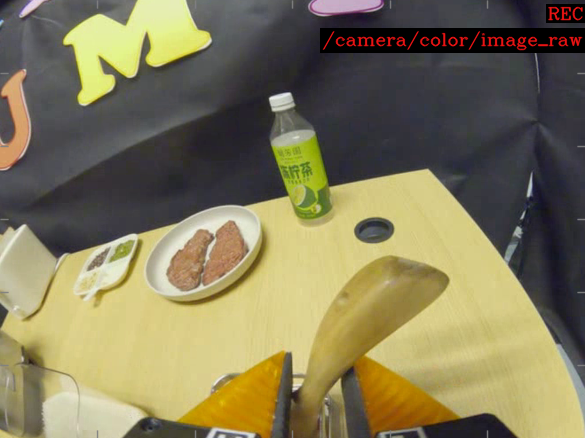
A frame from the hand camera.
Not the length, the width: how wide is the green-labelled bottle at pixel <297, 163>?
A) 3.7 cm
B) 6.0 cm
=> B)
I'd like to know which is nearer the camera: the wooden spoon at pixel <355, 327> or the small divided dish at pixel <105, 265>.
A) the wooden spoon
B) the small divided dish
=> A)
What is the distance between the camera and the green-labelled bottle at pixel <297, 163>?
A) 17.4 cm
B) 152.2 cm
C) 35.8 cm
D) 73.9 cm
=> C)
